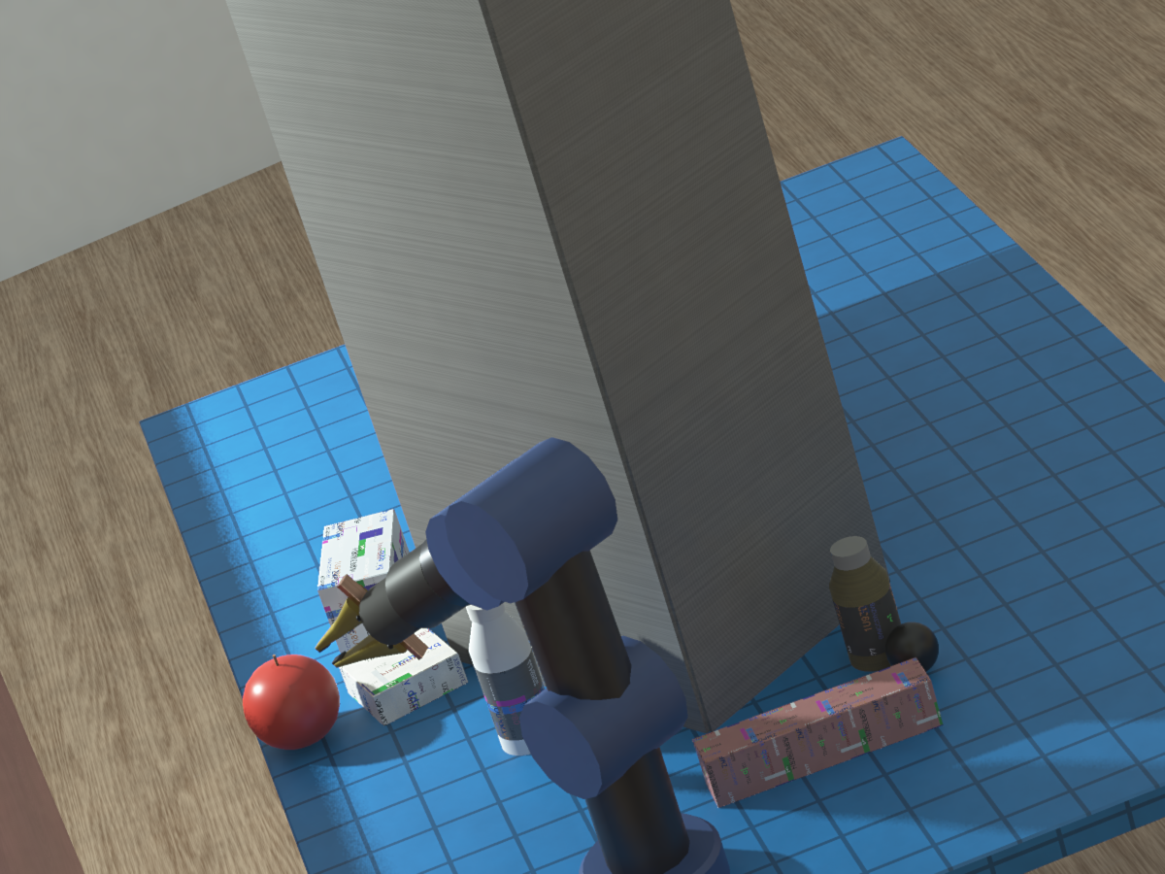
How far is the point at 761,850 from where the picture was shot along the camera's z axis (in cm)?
269.0

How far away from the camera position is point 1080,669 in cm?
278.4

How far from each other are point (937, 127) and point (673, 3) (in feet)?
10.156

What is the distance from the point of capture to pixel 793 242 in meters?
2.830

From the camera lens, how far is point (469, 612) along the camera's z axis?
285.4 cm

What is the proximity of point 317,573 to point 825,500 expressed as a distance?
578 millimetres

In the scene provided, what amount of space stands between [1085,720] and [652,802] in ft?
1.164

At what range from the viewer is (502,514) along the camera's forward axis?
8.154 ft

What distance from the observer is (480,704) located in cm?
298.9

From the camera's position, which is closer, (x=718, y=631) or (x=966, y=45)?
(x=718, y=631)

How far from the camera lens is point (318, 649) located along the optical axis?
113.05 inches

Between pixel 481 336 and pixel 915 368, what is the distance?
64.7cm

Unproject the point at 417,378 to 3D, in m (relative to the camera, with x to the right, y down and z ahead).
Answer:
(-0.133, -0.047, 2.874)

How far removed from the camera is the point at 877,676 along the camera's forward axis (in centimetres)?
277.4

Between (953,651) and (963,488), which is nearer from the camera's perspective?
(953,651)

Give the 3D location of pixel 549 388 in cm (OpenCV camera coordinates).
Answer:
(-2.5, -3.7, 275.3)

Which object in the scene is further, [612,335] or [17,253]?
[17,253]
